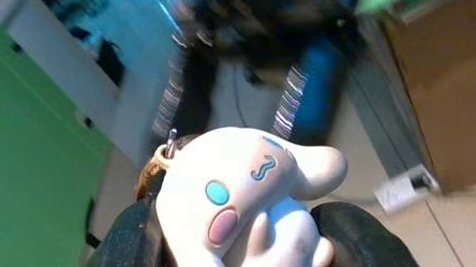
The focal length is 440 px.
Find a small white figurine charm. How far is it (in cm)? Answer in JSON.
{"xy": [239, 231], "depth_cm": 8.4}
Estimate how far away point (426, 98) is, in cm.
81.5
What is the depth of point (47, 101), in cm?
77.0
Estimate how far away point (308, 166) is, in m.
0.10
